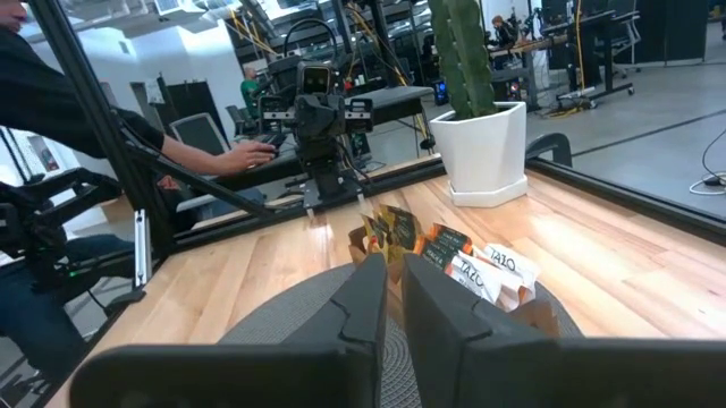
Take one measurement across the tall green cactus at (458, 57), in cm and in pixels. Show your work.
Physical size: about 6.8 cm
Opposite edges: (440, 61), (486, 52)
Size in pixels = sqrt((486 - 440)^2 + (61 - 52)^2) = 47 px
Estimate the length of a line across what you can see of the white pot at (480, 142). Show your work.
Physical size: about 13.6 cm
Opposite edges: (478, 118), (495, 205)
Size in pixels = sqrt((495 - 478)^2 + (205 - 118)^2) = 89 px
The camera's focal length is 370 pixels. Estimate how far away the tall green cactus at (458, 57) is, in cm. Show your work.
Distance = focal length * physical size / size in pixels = 370 * 6.8 / 47 = 53.5 cm
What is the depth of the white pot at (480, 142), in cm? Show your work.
Distance = focal length * physical size / size in pixels = 370 * 13.6 / 89 = 56.5 cm
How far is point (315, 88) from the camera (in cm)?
59.1
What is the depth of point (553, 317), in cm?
24.8
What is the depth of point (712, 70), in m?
4.214
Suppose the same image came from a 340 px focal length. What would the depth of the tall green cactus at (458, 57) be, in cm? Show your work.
Distance = focal length * physical size / size in pixels = 340 * 6.8 / 47 = 49.2 cm
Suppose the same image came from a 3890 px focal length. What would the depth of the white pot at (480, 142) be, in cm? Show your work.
Distance = focal length * physical size / size in pixels = 3890 * 13.6 / 89 = 594.4 cm
